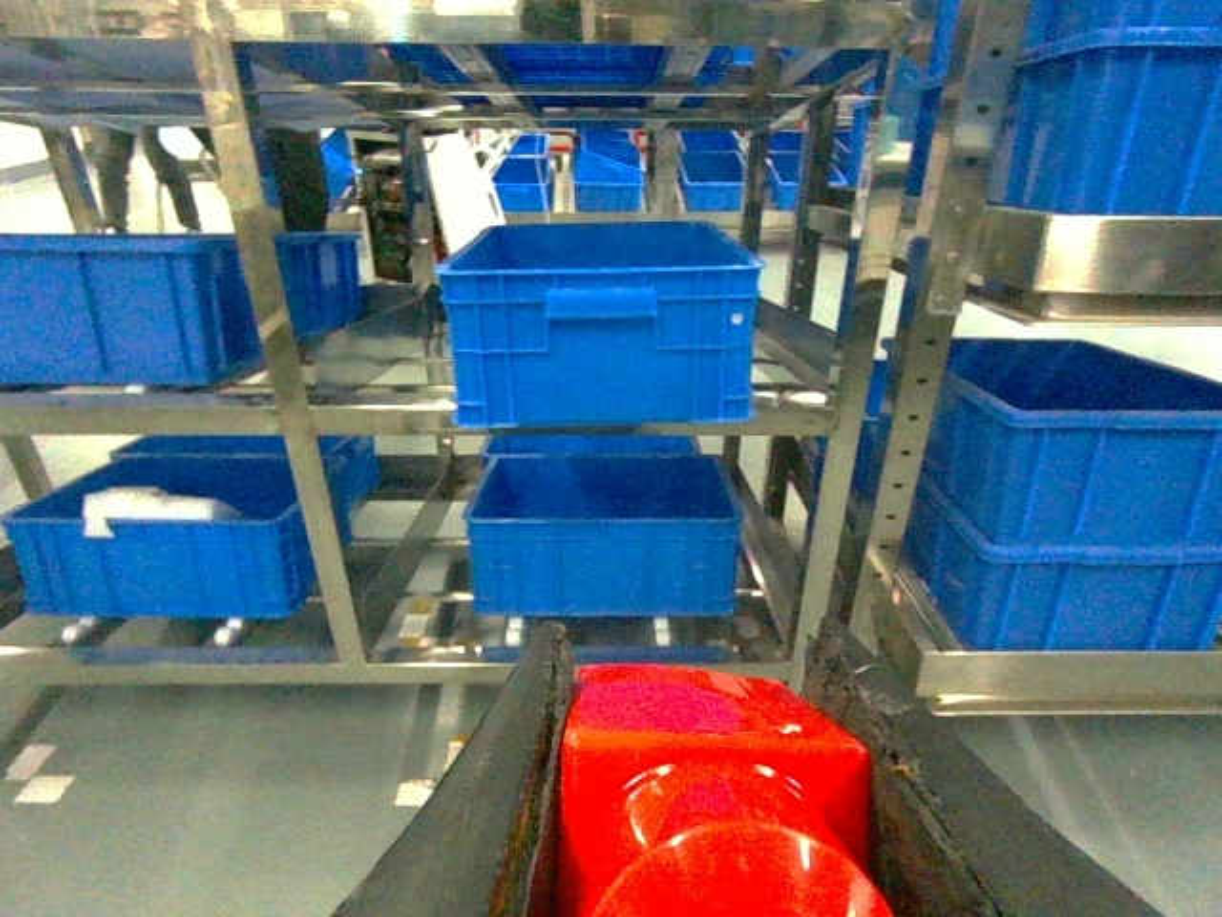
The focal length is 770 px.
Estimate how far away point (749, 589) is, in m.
1.347
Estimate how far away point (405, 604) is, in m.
1.365
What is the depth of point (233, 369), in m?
0.995
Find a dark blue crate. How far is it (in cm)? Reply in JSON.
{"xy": [235, 568], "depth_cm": 115.5}
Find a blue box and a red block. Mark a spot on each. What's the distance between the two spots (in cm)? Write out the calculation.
Blue box: at (592, 535), depth ~ 114.8 cm
Red block: at (715, 797), depth ~ 7.3 cm
Offset across the image ~ 7.8 cm
Depth offset = 114.8 - 7.3 = 107.5 cm
Straight-line distance = sqrt(offset across the image**2 + depth offset**2) = sqrt(7.8**2 + 107.5**2) = 107.8 cm
